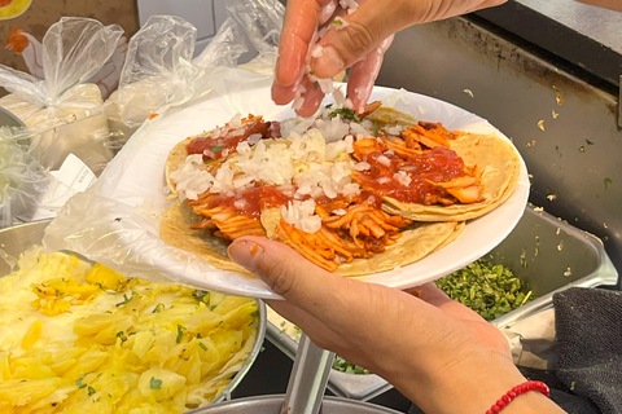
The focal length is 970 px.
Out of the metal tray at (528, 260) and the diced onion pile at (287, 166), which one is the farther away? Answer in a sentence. The metal tray, it's more distant.
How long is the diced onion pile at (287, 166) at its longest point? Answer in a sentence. My estimate is 11.5 cm.
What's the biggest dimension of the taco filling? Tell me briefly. Roughly 17.2 cm.
